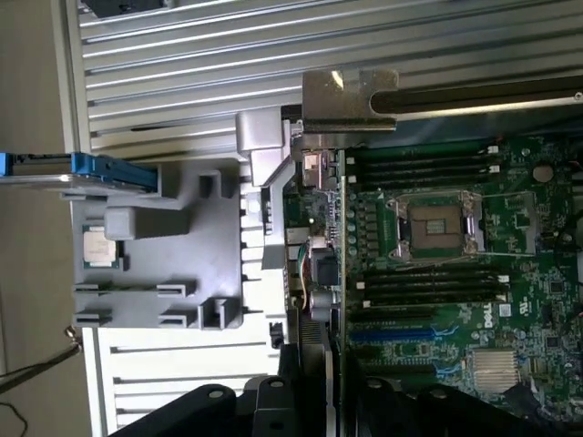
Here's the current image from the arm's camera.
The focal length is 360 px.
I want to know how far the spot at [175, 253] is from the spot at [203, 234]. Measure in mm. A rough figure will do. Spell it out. forty-three millimetres
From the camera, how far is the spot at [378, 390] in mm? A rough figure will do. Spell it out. one hundred two millimetres
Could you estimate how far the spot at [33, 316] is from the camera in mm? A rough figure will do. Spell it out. one thousand four hundred forty-six millimetres
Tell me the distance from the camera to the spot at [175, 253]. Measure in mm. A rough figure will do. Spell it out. four hundred forty-one millimetres
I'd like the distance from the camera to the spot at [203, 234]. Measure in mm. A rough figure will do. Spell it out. four hundred thirty-seven millimetres
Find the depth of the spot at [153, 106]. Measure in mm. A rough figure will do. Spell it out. four hundred forty-nine millimetres
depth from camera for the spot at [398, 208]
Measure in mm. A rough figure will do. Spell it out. three hundred ninety-three millimetres
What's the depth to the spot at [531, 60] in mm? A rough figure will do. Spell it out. three hundred ninety-eight millimetres
